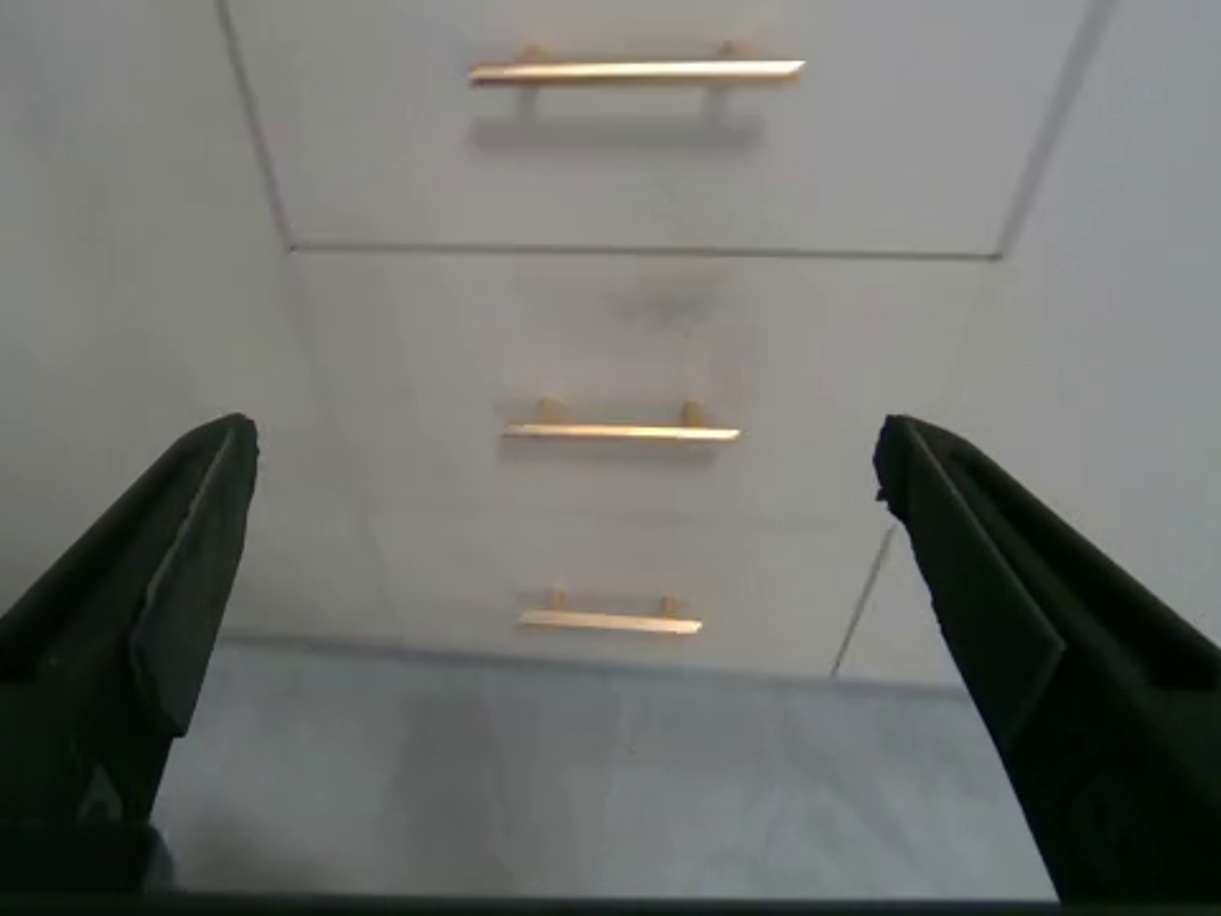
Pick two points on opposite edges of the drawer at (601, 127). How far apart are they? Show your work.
Physical size ≈ 34.9 cm
Endpoints: (263, 127), (1039, 127)
Size in pixels = 1039 − 263 = 776 px
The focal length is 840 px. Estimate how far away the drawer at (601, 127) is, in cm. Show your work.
Distance from the camera = focal length × physical size ÷ size in pixels = 840 × 34.9 ÷ 776 = 37.8 cm
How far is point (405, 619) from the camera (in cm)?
69.4
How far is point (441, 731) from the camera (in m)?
0.773
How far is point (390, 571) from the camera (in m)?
0.649
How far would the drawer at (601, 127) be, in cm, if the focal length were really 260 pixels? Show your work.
Distance from the camera = focal length × physical size ÷ size in pixels = 260 × 34.9 ÷ 776 = 11.7 cm
